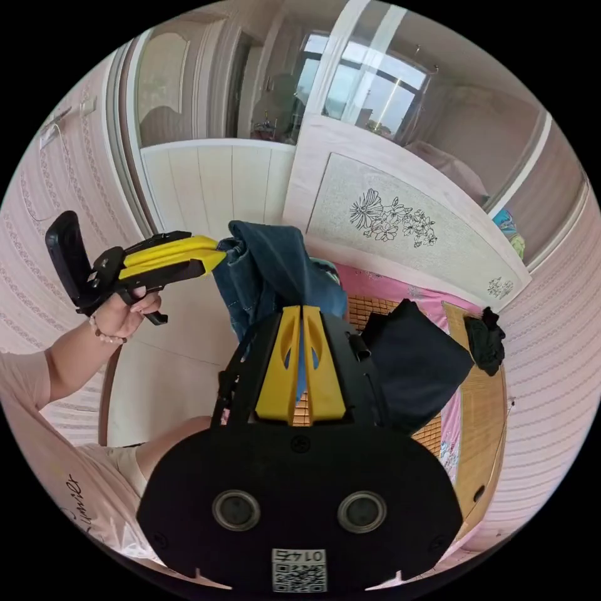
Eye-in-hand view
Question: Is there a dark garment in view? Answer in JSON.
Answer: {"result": true}

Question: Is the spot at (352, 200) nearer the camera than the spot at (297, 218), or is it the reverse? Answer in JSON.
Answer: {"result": "spot at (352, 200)"}

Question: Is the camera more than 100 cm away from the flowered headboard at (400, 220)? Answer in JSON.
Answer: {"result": false}

